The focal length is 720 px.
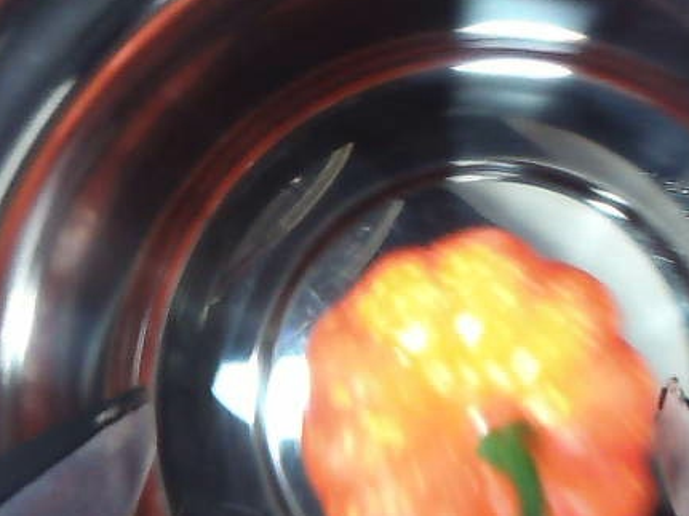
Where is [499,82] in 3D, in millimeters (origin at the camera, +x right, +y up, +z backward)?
(42, 48, -193)

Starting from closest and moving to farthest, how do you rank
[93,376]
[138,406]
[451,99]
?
1. [138,406]
2. [93,376]
3. [451,99]

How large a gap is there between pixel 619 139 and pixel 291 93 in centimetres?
9.0

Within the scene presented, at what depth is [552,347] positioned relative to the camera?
13.6 cm

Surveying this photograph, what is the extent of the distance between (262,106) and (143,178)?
0.035 meters

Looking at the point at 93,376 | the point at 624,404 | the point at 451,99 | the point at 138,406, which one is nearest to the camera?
the point at 138,406

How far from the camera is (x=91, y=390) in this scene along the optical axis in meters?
0.169

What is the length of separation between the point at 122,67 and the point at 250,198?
0.057 meters

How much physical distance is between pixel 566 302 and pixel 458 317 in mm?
22

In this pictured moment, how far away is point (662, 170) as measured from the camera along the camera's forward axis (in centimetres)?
19.2

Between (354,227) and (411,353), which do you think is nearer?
(411,353)

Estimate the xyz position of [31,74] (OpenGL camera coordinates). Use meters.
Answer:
(-0.058, 0.034, -0.142)

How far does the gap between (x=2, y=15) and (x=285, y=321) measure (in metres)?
0.108

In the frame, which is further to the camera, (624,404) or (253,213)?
(253,213)

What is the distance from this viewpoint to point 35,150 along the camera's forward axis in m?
0.146

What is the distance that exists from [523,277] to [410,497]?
0.049m

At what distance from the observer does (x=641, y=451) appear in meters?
0.109

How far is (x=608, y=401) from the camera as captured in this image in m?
0.133

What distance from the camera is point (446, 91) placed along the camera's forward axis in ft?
0.645

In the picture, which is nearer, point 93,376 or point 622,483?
point 622,483

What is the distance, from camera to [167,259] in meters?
0.186

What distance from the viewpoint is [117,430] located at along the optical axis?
10.0 centimetres

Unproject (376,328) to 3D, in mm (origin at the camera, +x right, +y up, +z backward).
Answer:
(6, -14, -143)
